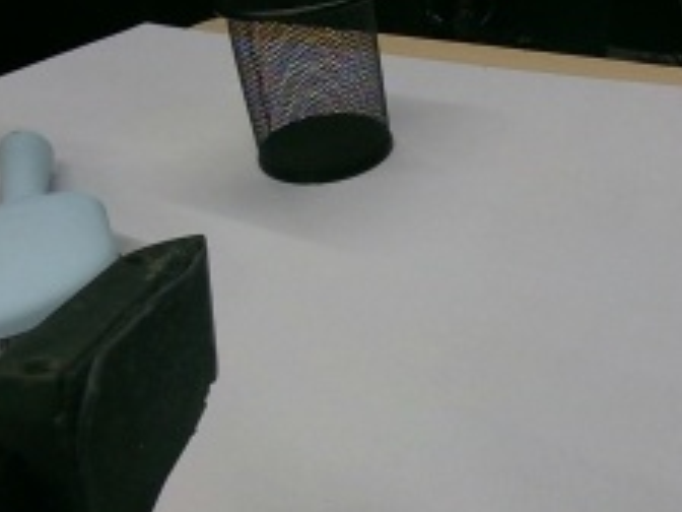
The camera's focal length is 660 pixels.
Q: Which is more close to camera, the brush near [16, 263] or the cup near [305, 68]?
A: the brush
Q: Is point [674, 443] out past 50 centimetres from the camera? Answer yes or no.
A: no
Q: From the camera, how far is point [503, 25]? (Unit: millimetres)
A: about 1889 millimetres
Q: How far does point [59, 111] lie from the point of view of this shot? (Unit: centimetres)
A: about 53.2 centimetres
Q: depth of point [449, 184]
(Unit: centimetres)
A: about 35.8 centimetres
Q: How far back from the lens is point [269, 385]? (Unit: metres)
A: about 0.259 metres
